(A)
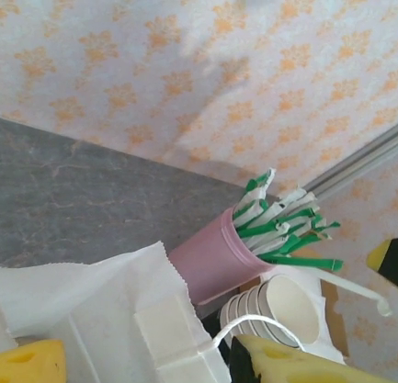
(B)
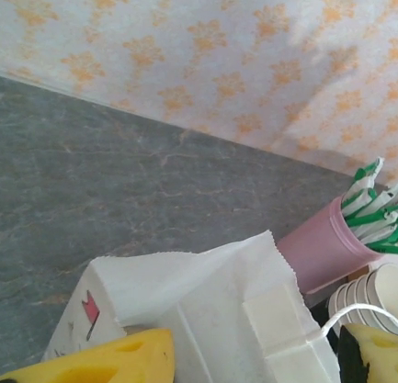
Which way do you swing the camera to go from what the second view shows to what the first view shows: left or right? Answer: Right
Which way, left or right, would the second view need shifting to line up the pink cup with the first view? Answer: Left
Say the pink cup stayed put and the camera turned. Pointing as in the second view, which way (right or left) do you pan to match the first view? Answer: Right
